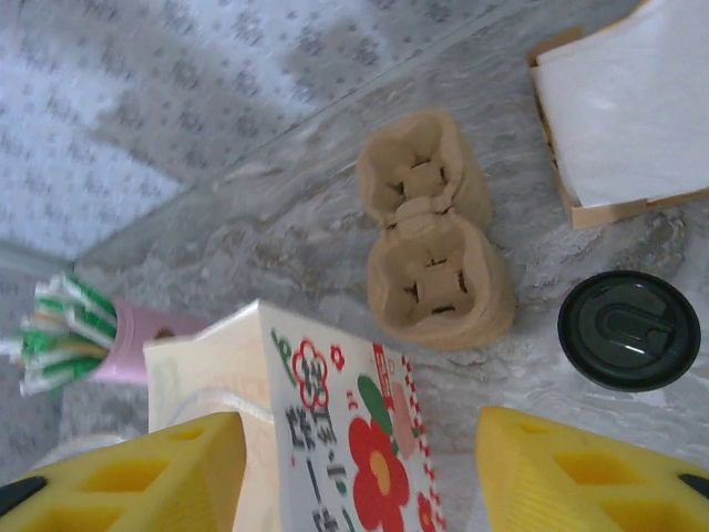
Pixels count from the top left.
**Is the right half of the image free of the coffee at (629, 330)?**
no

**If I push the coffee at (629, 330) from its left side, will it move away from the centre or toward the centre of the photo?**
away from the centre

